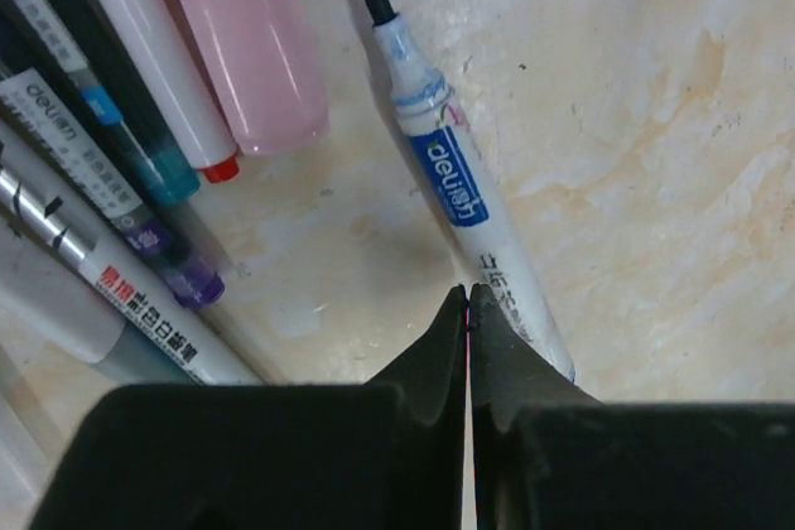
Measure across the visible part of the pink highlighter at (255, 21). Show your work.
Real size ≈ 2.0 cm
Opposite edges: (198, 45), (299, 3)
Size in the image = √((299 − 198)² + (45 − 3)²) = 109 px
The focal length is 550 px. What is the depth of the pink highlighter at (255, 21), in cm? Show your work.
Depth = focal length × real size / size in the image = 550 × 2.0 / 109 = 10.1 cm
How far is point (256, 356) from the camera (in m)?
0.148
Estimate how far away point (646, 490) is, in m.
0.031
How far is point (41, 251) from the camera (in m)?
0.107
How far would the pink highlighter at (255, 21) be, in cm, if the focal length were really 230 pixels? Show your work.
Depth = focal length × real size / size in the image = 230 × 2.0 / 109 = 4.2 cm
